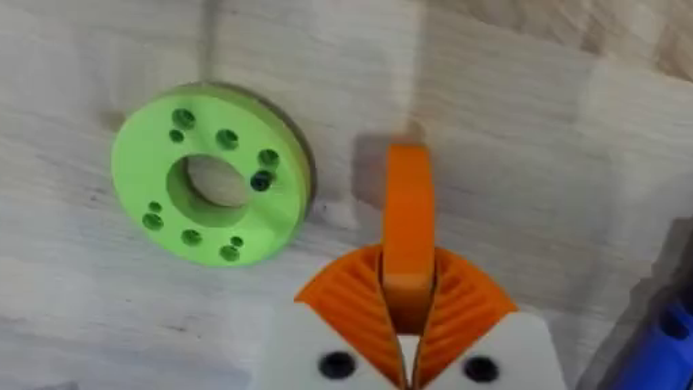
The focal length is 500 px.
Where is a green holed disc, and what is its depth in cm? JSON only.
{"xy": [206, 121], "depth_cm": 21.0}
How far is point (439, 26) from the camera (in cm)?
20.9
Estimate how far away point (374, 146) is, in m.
0.24
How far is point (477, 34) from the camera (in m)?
0.21
